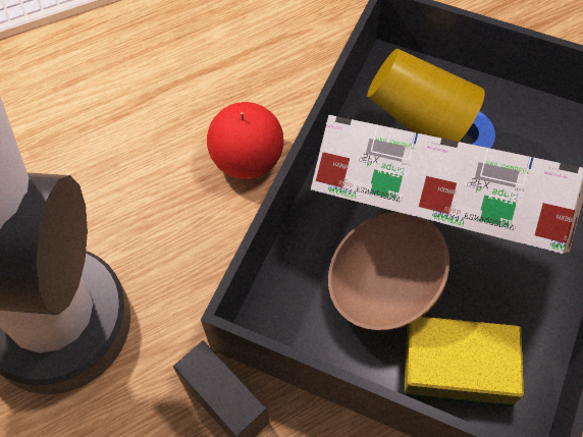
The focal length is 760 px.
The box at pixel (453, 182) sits 593 millimeters from the camera.
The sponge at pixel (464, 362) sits 628 millimeters from the camera.
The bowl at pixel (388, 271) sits 685 millimeters from the camera.
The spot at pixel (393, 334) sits 677 millimeters from the camera.
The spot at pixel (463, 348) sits 633 millimeters from the camera.
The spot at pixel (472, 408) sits 644 millimeters from the camera.
